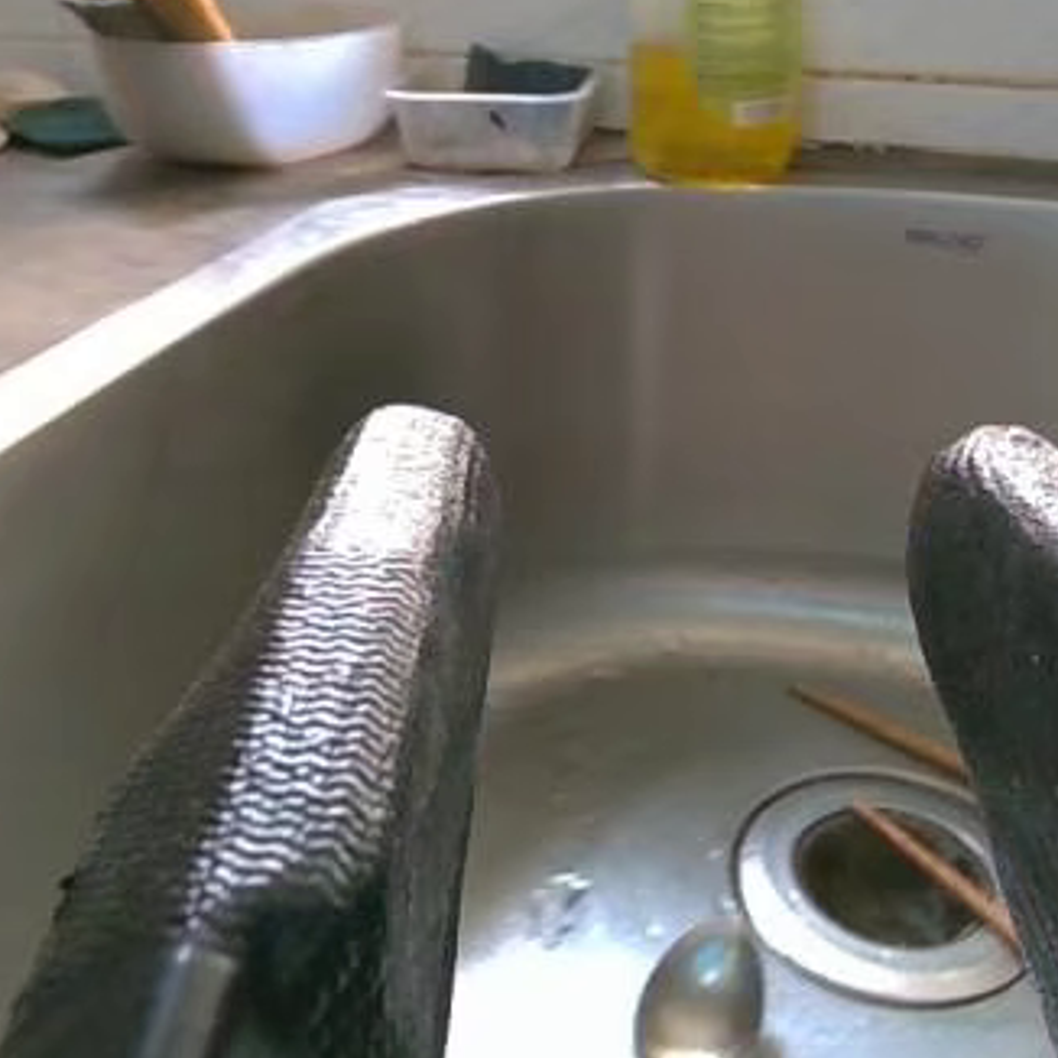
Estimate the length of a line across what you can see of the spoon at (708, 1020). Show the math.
Actual size ≈ 3.6 cm
Opposite edges: (634, 1020), (761, 1020)
Size in pixels = 761 − 634 = 127 px
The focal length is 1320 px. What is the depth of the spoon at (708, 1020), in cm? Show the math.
Depth = focal length × actual size / size in pixels = 1320 × 3.6 / 127 = 37.4 cm
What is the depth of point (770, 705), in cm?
52.4
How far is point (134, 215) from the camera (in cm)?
48.4
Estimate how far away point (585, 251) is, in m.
0.514
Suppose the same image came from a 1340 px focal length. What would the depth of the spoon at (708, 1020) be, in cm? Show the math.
Depth = focal length × actual size / size in pixels = 1340 × 3.6 / 127 = 38.0 cm
